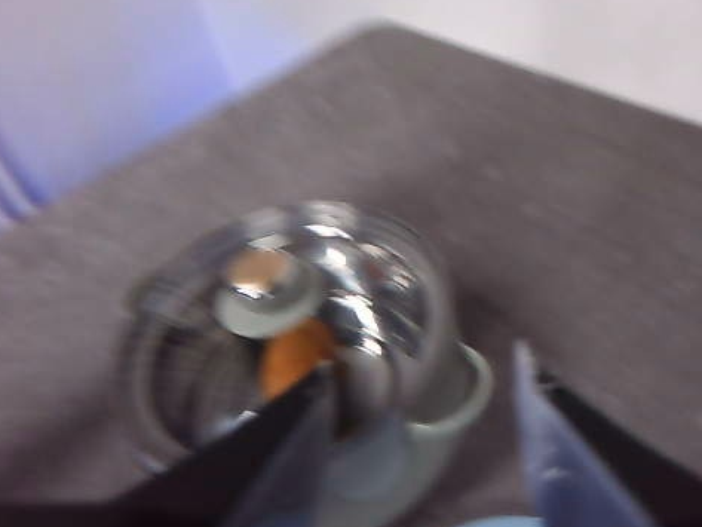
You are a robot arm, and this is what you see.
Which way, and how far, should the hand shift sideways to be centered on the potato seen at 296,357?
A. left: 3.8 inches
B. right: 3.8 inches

A.

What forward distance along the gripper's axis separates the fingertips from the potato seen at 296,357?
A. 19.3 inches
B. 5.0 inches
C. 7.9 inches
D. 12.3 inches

D.

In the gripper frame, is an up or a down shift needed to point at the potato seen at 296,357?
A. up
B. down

B.

